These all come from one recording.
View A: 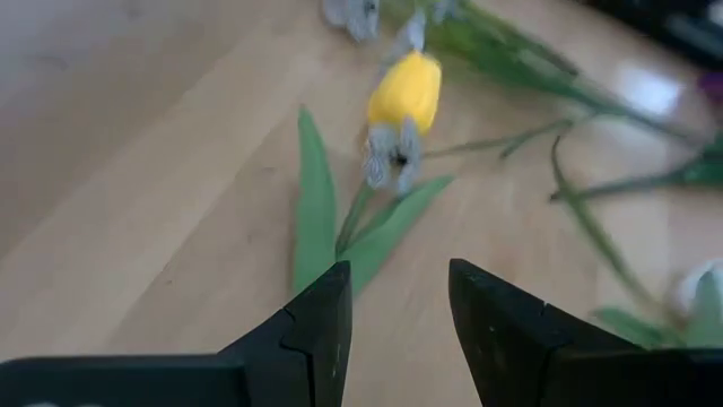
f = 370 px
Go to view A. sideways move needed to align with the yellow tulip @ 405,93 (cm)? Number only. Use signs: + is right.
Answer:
0.9
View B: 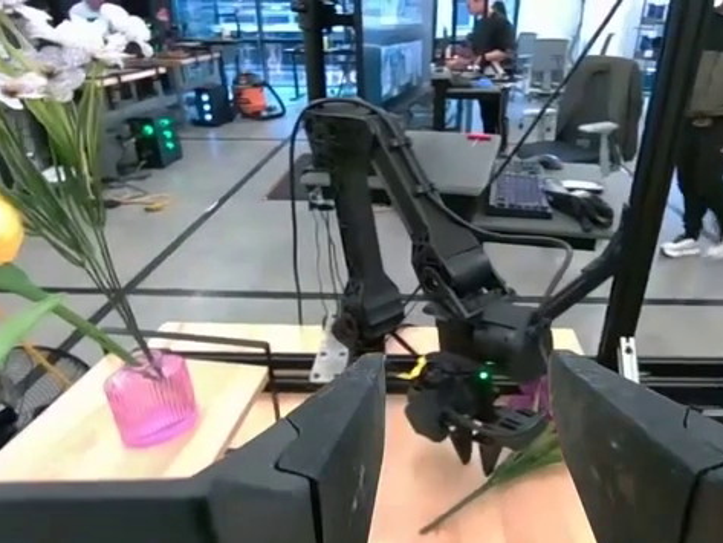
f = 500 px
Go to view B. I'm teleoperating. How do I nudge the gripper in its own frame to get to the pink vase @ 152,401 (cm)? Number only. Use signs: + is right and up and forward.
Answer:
(-25.2, -19.9, 28.3)
